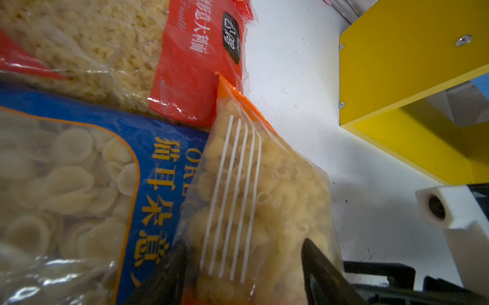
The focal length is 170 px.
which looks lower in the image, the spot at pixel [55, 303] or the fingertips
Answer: the spot at pixel [55, 303]
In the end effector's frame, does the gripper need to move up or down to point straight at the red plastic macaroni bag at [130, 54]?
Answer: up
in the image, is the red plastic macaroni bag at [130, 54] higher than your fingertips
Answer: yes
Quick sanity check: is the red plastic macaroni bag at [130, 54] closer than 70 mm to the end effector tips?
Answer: no
